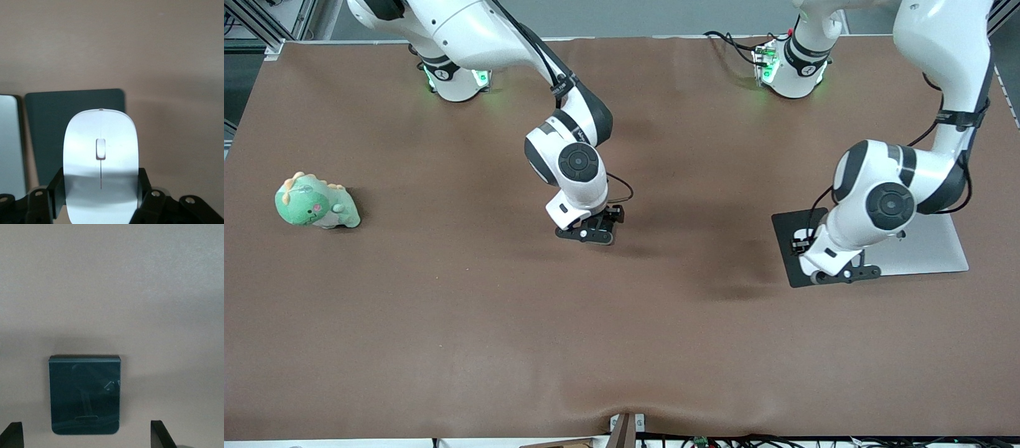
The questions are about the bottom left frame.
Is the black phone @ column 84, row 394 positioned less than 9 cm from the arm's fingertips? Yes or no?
Yes.
